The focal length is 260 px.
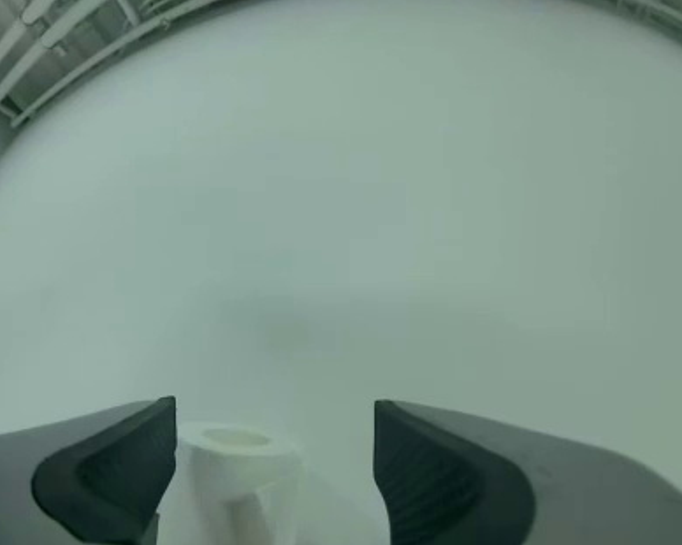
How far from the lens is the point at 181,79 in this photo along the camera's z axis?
1.418ft

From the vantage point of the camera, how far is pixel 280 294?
21.1cm

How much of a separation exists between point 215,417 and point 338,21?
0.667 m

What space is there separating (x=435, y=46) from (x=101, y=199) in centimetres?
56.7

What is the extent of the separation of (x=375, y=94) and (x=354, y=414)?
1.091 feet

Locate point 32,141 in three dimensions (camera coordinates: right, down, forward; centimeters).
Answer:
(-137.9, -63.1, 61.6)

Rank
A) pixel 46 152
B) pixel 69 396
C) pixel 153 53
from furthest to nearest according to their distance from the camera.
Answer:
1. pixel 153 53
2. pixel 46 152
3. pixel 69 396

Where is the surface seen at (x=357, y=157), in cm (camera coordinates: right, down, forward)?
(2.0, -11.3, 25.5)

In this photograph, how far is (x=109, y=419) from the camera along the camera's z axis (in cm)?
4.8

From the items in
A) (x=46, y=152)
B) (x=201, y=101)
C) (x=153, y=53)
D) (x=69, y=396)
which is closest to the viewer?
(x=69, y=396)

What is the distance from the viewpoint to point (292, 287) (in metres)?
0.212

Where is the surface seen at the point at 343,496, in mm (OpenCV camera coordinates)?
(10, 152, 154)

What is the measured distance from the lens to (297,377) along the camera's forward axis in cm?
18.7

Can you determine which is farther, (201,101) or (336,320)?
(201,101)

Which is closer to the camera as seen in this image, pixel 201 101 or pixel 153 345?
pixel 153 345

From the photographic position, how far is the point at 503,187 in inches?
8.93

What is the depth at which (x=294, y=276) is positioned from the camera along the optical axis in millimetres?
215

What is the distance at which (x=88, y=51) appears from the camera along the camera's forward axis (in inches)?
37.40

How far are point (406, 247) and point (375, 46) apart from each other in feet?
1.146

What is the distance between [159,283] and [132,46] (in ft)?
5.226

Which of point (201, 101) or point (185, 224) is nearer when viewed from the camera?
point (185, 224)

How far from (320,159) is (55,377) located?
1.350 ft

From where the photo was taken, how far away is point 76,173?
356 millimetres
